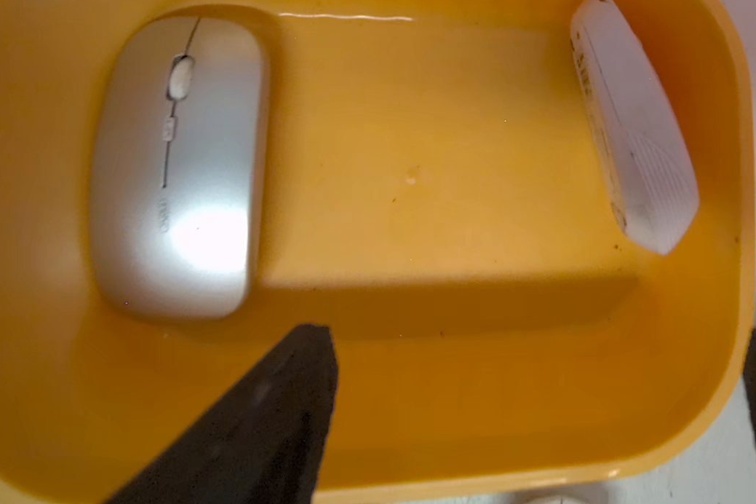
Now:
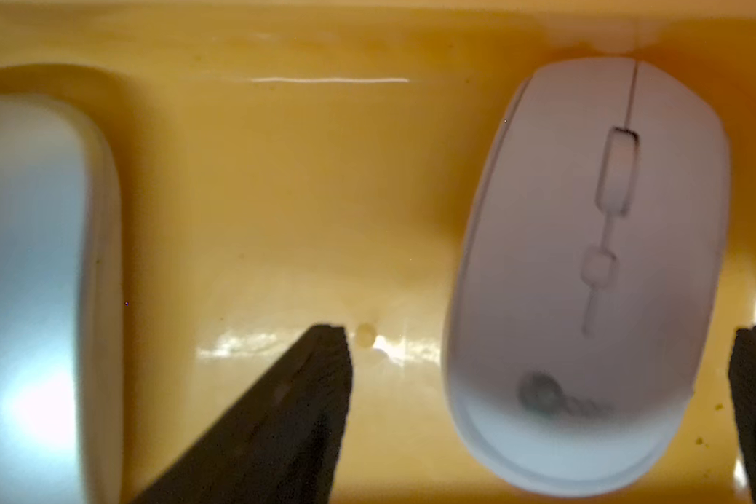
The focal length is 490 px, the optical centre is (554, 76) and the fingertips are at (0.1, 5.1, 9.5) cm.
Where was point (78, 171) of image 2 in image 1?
[257, 62]
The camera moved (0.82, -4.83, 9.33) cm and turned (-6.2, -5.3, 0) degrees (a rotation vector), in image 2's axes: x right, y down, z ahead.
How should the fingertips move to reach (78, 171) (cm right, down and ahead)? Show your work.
Same point in image 1: (257, 62)
Lens distortion: small
Without the rotation = (257, 62) rotated by (6.2, 5.3, 0) degrees = (314, 11)
Disparity in x = 314 - 78 = 236 px
Pixels from centre = 314 - 554 = -240 px
Depth = (focal length * move right - pixels from centre * move ahead) / disparity = (490 * 0.82 - (-240) * 9.33) / 236 = (401.8 - (-2239.2)) / 236 = 2641 / 236 = 11.2 cm
Right of the camera ≈ -10.9 cm
Down from the camera ≈ 2.0 cm
Offset = (right, down, depth) - fingertips = (-10.9, 2.0, 11.2) - (0.1, 5.1, 9.5) = (-11.0, -3.1, 1.7) cm
Between the fingers? no
